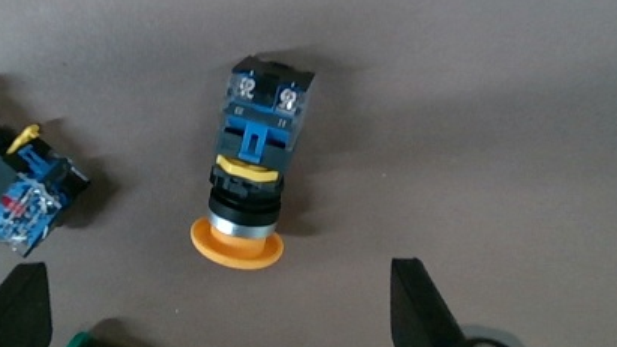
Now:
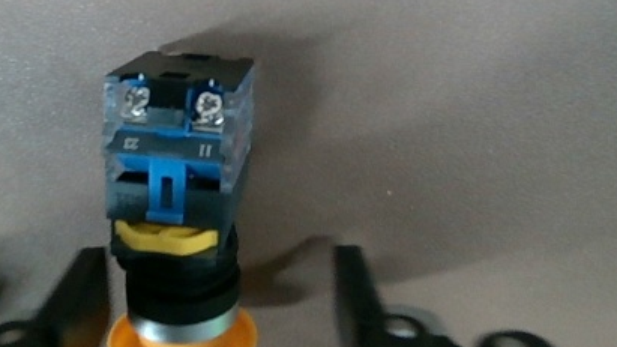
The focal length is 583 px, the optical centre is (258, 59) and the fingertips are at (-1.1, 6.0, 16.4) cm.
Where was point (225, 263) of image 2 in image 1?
[277, 194]
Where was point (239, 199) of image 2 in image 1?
[290, 158]
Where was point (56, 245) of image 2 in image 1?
[157, 168]
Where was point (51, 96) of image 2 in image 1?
[177, 70]
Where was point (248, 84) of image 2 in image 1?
[310, 88]
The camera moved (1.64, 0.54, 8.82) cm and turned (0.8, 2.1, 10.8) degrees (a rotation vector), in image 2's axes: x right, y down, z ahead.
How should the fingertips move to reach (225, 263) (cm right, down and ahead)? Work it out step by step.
Match in image 1: (277, 194)
Lens distortion: small
Corrected for the turn = (277, 194) rotated by (-0.8, -2.1, -10.8) degrees = (282, 198)
Parallax in y = 198 - 263 = -65 px
Pixels from centre = 198 - 59 = 139 px
Depth = (focal length * move down - pixels from centre * move ahead) / parallax = (583 * 0.54 - 139 * 8.82) / (-65) = (314.82 - 1225.98) / (-65) = -911.16 / (-65) = 14.0 cm
Right of the camera = (x - centre x) * depth / focal length = (225 - 258) * 14.0 / 583 = -0.8 cm
Down from the camera = (y - centre y) * depth / focal length = (263 - 59) * 14.0 / 583 = 4.9 cm
Offset = (right, down, depth) - fingertips = (-0.8, 4.9, 14.0) - (-1.1, 6.0, 16.4) = (0.3, -1.1, -2.4) cm
Between the fingers? maybe
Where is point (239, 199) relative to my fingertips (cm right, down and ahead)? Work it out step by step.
Match in image 1: (290, 158)
Lens distortion: small
Corrected for the turn = (290, 158) rotated by (-0.8, -2.1, -10.8) degrees = (288, 160)
Parallax in x = 288 - 239 = 49 px
Pixels from centre = 288 - 258 = 30 px
Depth = (focal length * move right - pixels from centre * move ahead) / parallax = (583 * 1.64 - 30 * 8.82) / 49 = (956.12 - 264.6) / 49 = 691.52 / 49 = 14.1 cm
Right of the camera = (x - centre x) * depth / focal length = (239 - 258) * 14.1 / 583 = -0.5 cm
Down from the camera = (y - centre y) * depth / focal length = (199 - 59) * 14.1 / 583 = 3.4 cm
Offset = (right, down, depth) - fingertips = (-0.5, 3.4, 14.1) - (-1.1, 6.0, 16.4) = (0.6, -2.6, -2.3) cm
Between the fingers? no
